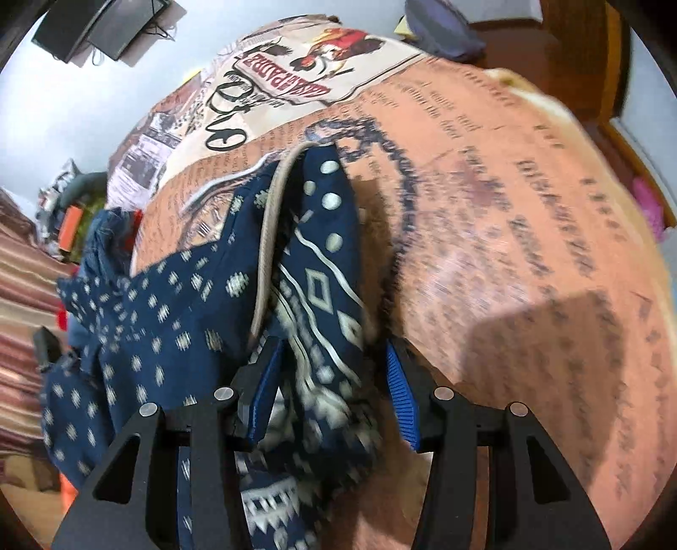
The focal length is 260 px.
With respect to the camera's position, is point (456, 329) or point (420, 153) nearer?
point (456, 329)

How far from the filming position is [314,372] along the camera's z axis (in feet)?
0.330

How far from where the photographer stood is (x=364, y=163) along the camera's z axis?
0.155m

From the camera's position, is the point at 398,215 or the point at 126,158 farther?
the point at 126,158

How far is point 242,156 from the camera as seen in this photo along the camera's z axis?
0.228 m

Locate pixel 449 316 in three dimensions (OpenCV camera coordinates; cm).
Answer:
(5.0, 1.5, 10.1)

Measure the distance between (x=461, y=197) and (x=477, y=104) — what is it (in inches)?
2.94

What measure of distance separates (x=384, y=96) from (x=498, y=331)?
19.1 cm

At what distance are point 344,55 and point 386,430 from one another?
1.422 ft

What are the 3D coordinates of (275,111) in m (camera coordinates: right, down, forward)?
(-0.061, -0.188, 0.244)

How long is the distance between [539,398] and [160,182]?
396mm

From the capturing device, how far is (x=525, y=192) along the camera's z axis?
88 millimetres

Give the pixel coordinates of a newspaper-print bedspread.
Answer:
[507, 219]

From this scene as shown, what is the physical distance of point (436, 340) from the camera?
0.103 m

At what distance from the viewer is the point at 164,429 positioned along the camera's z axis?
5.8cm

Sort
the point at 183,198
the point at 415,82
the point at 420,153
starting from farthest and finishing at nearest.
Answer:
the point at 183,198 > the point at 415,82 > the point at 420,153

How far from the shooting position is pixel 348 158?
0.540ft

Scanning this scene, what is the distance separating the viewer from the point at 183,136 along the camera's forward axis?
0.440m
